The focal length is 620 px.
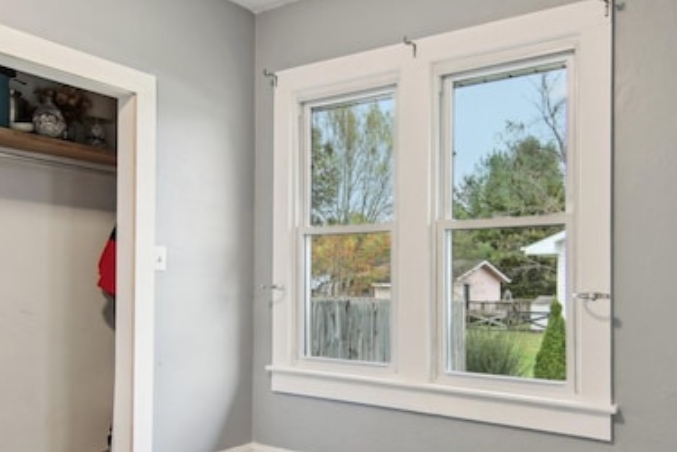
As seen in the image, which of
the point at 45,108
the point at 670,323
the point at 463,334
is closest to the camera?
the point at 670,323

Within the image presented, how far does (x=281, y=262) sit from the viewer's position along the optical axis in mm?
3511

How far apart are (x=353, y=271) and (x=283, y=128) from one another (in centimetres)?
91

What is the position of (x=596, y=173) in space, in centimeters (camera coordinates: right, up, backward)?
(105, 21, -250)

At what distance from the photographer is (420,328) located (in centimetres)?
296

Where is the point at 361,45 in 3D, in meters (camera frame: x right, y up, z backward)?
(0.12, 0.92, -3.31)

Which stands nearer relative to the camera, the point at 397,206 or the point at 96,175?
the point at 397,206

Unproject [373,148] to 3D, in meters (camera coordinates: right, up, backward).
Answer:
(0.19, 0.40, -3.30)

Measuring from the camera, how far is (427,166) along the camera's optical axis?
118 inches

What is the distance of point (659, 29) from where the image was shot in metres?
2.44

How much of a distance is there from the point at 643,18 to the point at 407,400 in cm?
194

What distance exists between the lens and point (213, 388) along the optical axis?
11.1ft

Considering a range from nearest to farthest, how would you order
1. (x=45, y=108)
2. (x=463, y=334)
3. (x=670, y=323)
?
1. (x=670, y=323)
2. (x=463, y=334)
3. (x=45, y=108)

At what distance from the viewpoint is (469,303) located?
2890 mm

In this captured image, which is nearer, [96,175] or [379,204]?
[379,204]

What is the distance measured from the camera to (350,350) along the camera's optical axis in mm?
3275

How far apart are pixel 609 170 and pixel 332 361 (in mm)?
1698

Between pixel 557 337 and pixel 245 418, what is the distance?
6.11ft

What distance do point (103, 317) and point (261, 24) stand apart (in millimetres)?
1997

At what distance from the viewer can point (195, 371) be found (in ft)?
10.8

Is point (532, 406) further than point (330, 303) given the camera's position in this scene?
No

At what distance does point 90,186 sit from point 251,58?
123cm

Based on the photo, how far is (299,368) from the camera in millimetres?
3386
